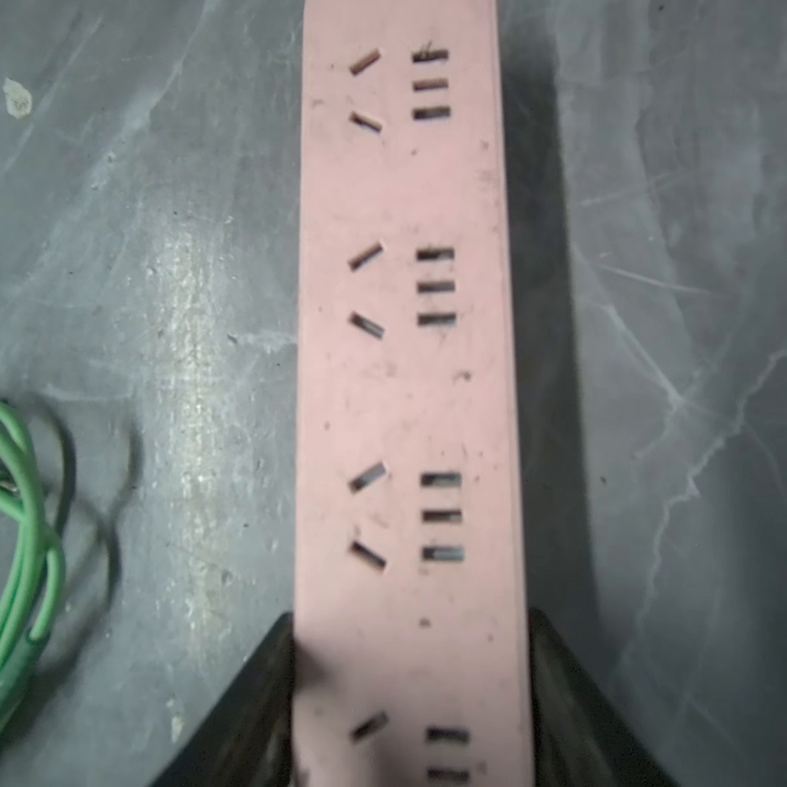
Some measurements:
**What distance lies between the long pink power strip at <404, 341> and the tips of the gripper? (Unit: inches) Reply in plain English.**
Looks like 2.3 inches.

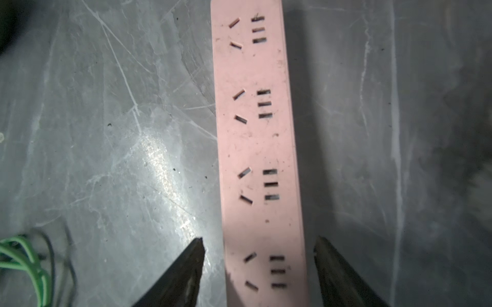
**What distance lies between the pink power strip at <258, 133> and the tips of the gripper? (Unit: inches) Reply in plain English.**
Looks like 2.3 inches.

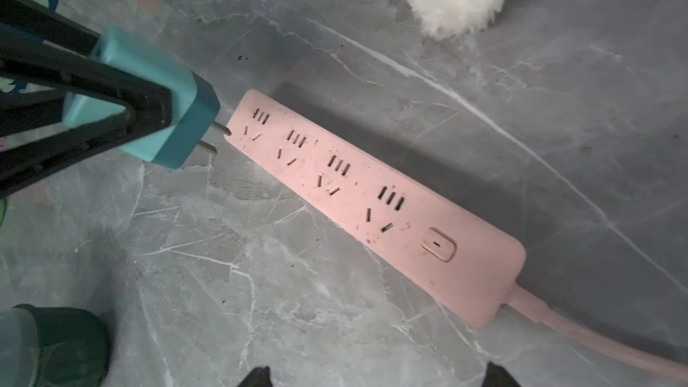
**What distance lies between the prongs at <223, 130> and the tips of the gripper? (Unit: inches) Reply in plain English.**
Looks like 8.6 inches.

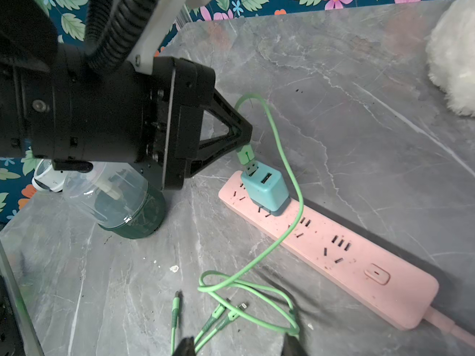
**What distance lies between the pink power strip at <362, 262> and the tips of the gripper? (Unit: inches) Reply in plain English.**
Looks like 6.2 inches.

